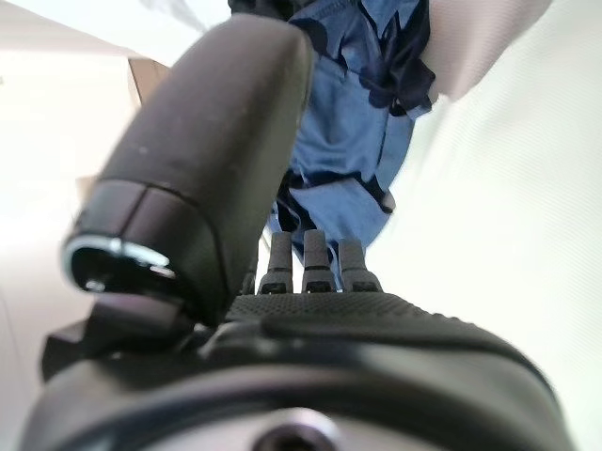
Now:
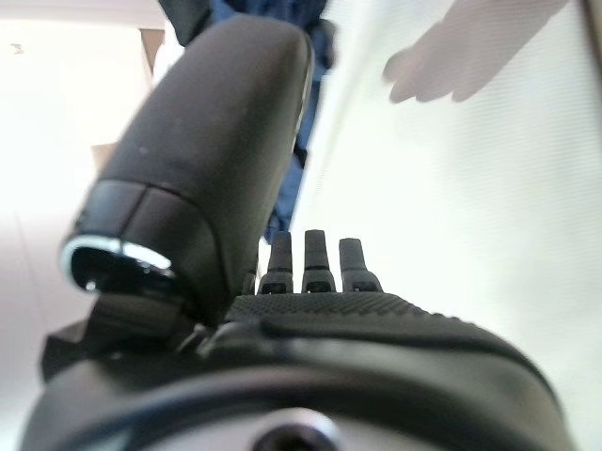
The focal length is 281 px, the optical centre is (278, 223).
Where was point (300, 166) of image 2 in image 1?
[384, 213]
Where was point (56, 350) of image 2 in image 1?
on the gripper
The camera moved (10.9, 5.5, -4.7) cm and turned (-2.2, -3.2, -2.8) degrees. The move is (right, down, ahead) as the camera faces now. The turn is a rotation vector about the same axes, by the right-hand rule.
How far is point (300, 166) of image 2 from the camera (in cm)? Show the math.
Same point in image 1: (384, 213)
Lens distortion: small
Corrected for the turn = (384, 213) rotated by (2.2, 3.2, 2.8) degrees = (403, 208)
Parallax in x = 403 − 300 = 103 px
Pixels from centre = 403 − 278 = 125 px
Depth = (focal length × move right − pixels from centre × move ahead) ÷ parallax = (281 × 10.9 − 125 × (-4.7)) ÷ 103 = (3062.9 − (-587.5)) ÷ 103 = 3650.4 ÷ 103 = 35.4 cm
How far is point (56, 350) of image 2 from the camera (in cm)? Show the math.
Same point in image 1: it moves with the camera, so can't triangulate
Depth ≈ 5.2 cm
